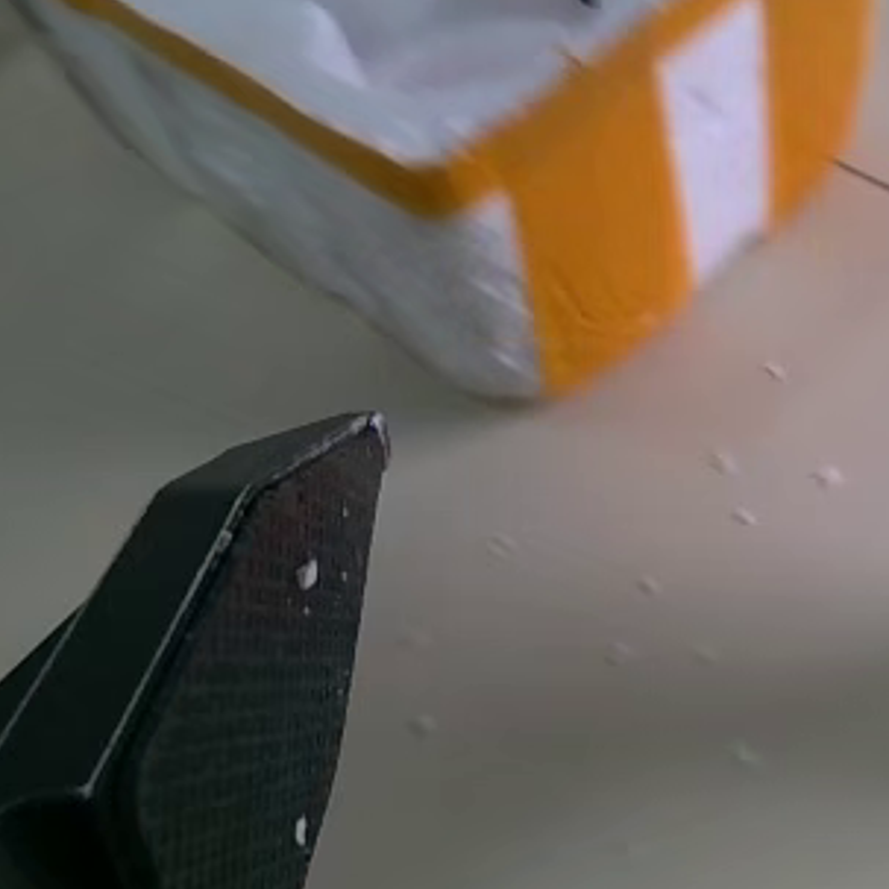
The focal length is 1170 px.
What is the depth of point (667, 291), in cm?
32.0
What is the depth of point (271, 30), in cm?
26.4
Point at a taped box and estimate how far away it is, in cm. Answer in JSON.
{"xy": [506, 165], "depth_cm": 24.7}
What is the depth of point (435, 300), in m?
0.277
